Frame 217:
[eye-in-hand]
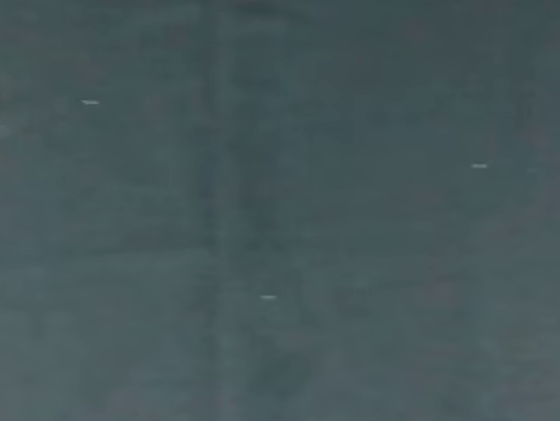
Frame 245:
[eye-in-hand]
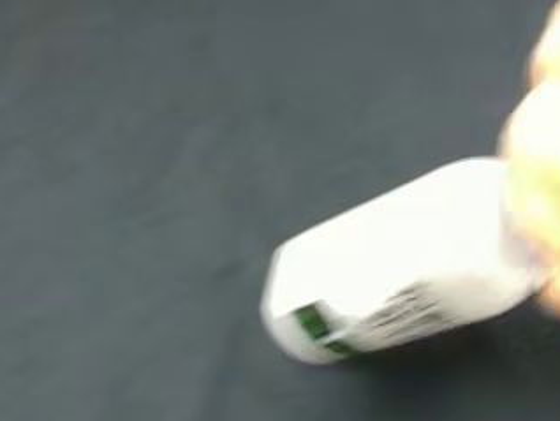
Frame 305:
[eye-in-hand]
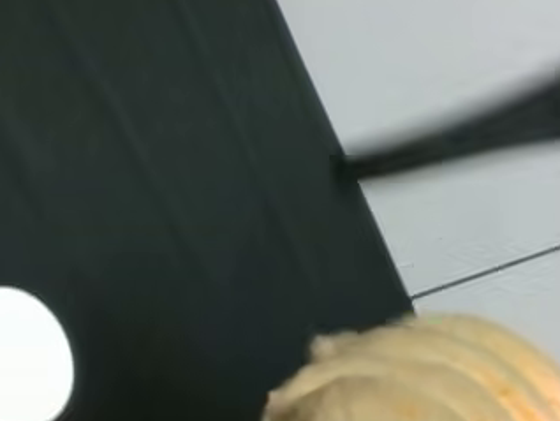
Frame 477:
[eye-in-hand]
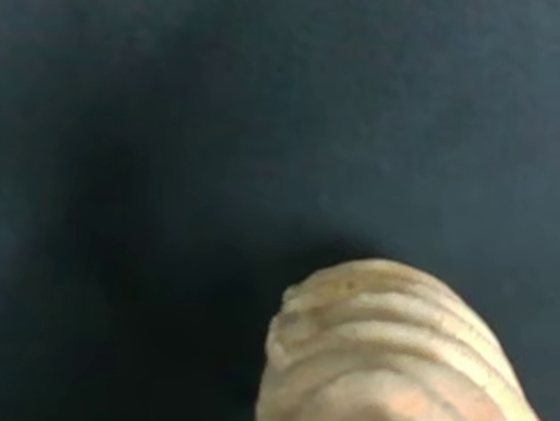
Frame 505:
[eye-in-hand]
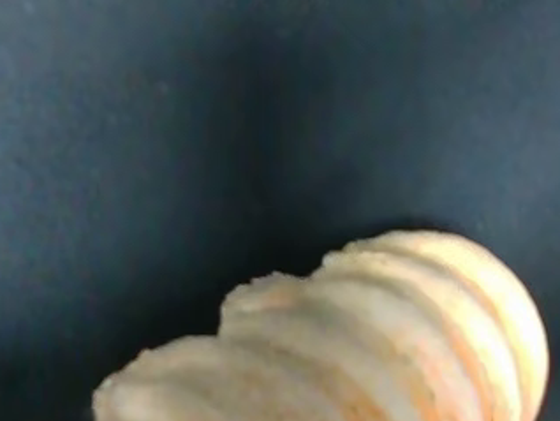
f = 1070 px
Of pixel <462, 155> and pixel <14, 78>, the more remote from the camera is pixel <462, 155>.
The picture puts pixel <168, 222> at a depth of 0.190 meters.
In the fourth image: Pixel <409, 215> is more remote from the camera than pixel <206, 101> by 0.034 meters.
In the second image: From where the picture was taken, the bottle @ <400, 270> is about 0.340 meters away.
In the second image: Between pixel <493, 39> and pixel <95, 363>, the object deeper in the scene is pixel <493, 39>.
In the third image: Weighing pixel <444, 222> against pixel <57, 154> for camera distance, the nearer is pixel <57, 154>.
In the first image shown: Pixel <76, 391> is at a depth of 0.388 meters.
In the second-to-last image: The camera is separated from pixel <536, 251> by 0.279 meters.
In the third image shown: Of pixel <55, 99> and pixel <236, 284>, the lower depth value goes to pixel <55, 99>.
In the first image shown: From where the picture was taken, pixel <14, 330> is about 0.398 meters away.
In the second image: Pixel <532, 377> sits 0.536 meters from the camera.
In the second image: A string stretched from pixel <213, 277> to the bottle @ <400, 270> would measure 0.123 meters.
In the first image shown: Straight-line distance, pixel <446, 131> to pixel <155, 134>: 0.118 meters.
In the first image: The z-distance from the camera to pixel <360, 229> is 0.417 meters.
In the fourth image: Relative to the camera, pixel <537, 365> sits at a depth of 0.283 meters.
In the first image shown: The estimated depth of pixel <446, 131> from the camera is 0.436 meters.
